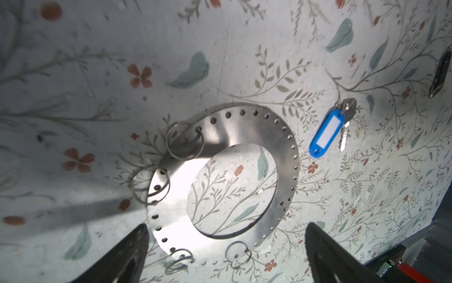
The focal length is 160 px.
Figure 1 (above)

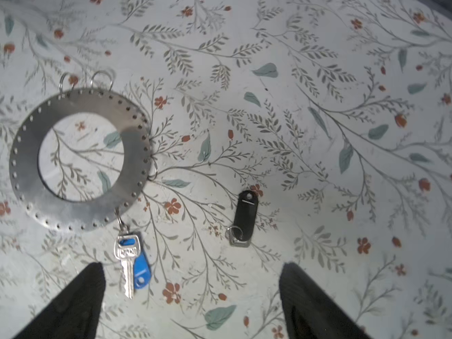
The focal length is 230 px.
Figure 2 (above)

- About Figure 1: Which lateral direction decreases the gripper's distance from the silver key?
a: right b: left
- a
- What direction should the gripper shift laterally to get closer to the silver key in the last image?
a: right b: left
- b
